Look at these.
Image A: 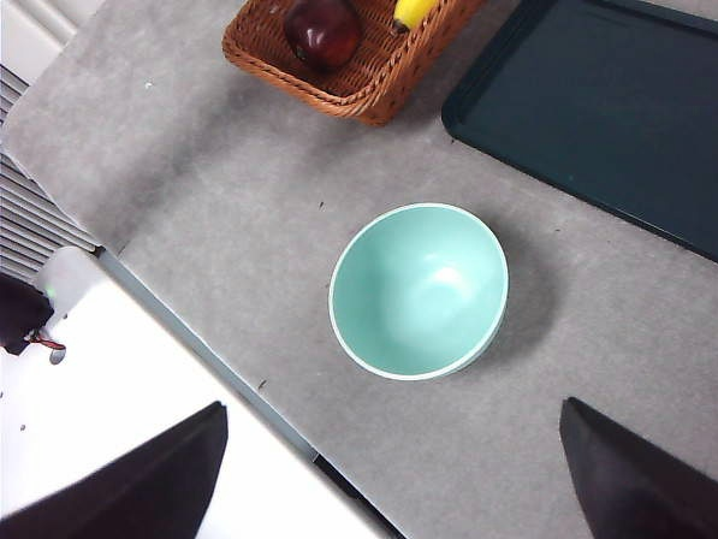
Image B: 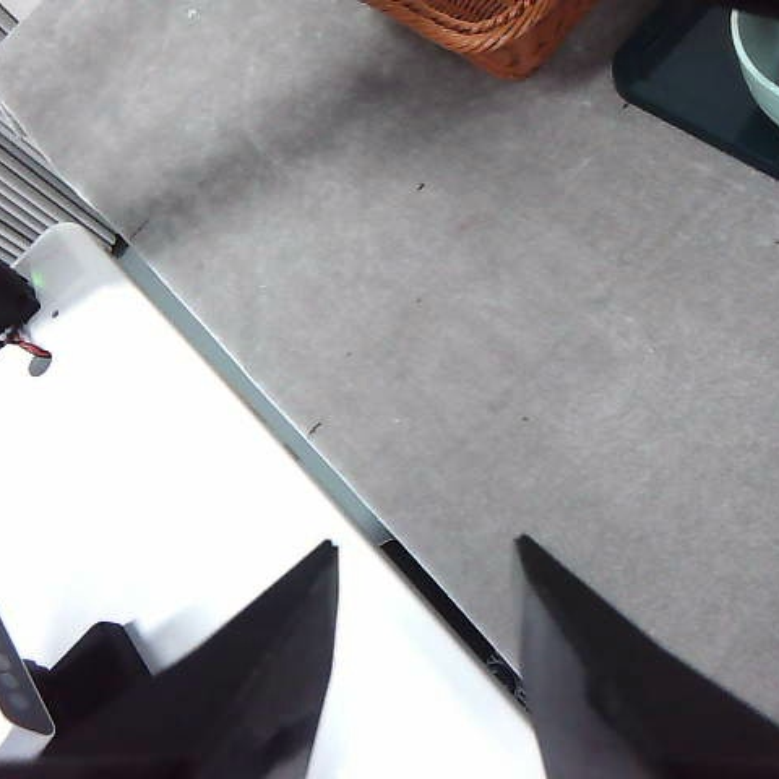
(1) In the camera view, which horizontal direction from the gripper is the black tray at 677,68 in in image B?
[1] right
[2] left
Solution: 1
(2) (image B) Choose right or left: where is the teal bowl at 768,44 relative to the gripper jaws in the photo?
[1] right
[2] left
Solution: 1
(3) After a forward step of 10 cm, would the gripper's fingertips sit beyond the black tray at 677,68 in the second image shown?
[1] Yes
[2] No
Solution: 2
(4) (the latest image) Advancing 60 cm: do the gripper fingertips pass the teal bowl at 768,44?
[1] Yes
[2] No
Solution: 1
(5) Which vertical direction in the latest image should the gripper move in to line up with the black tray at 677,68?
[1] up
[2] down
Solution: 1
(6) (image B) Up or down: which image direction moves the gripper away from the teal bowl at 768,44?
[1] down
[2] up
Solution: 1
